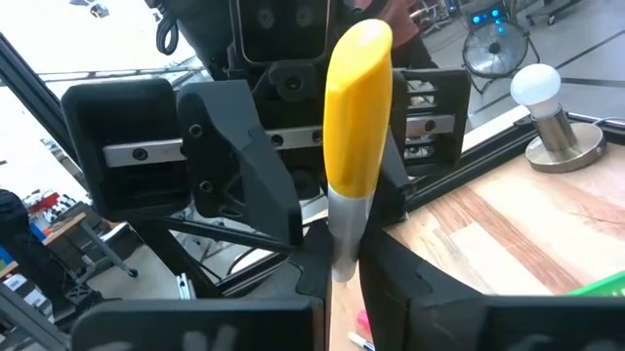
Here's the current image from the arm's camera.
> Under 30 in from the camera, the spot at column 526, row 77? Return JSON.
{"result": true}
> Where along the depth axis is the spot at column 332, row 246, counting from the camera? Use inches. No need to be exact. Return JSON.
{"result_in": 4}
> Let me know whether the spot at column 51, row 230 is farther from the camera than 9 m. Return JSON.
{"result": false}
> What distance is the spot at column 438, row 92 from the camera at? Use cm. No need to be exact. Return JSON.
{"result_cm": 16}
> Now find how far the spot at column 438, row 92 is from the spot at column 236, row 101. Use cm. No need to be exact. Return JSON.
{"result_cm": 10}
